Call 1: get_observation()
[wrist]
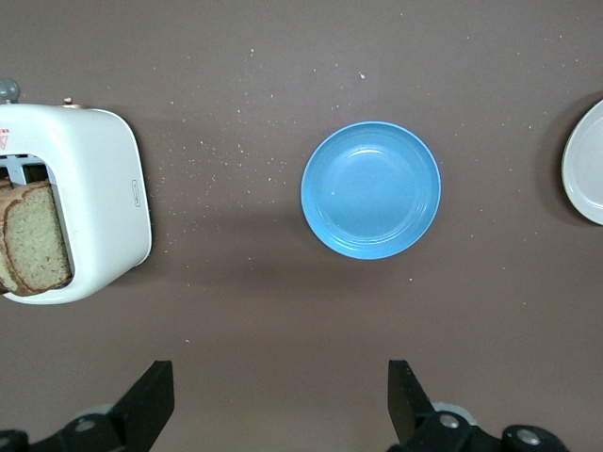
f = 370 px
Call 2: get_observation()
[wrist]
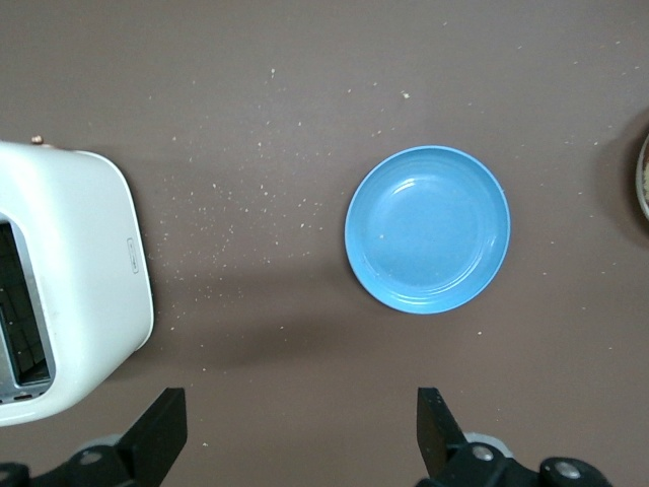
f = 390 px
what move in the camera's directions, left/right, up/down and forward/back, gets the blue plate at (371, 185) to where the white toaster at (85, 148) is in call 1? 33.9 centimetres to the left / 2.6 centimetres up / 13.5 centimetres back
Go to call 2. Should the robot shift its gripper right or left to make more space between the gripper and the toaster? right
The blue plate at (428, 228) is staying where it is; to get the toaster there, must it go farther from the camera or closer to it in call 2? farther
